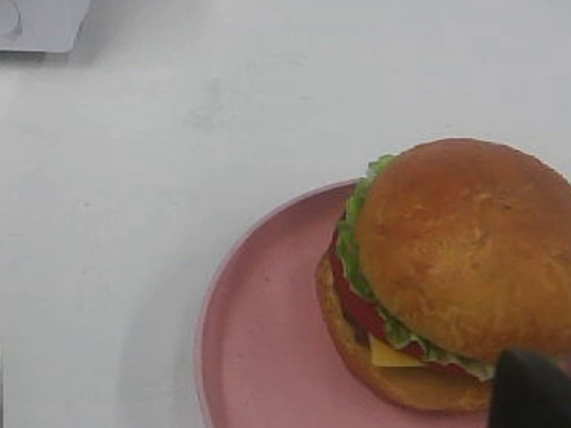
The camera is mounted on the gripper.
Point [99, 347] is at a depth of 39.1 centimeters.
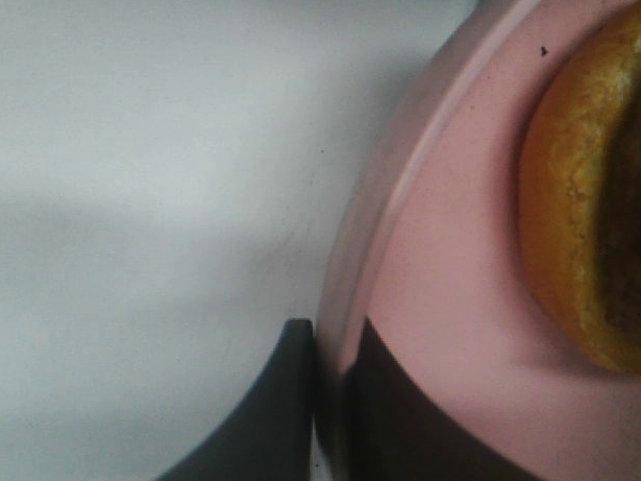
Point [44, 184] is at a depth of 16.0 centimeters.
